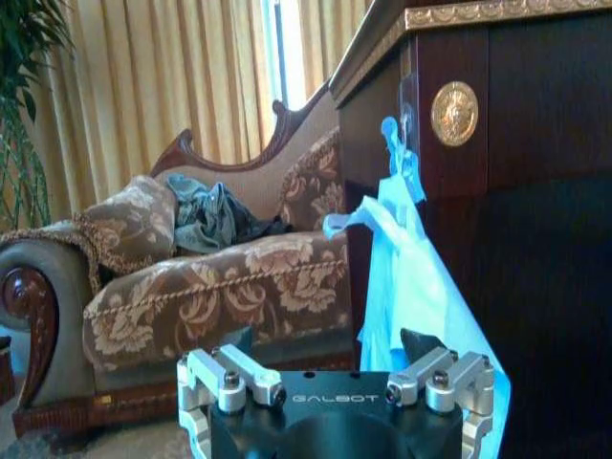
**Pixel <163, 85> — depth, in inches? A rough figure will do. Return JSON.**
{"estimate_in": 93}

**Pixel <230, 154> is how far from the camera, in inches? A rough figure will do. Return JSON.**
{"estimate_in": 97}

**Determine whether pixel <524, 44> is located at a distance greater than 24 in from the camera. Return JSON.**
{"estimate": false}

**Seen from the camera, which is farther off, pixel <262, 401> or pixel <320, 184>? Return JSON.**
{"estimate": "pixel <320, 184>"}

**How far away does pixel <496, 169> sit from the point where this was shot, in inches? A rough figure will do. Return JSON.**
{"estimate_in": 12}

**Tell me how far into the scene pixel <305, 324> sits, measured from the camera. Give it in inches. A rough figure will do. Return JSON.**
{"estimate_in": 40}

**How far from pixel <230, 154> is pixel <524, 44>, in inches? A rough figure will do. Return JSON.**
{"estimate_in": 93}

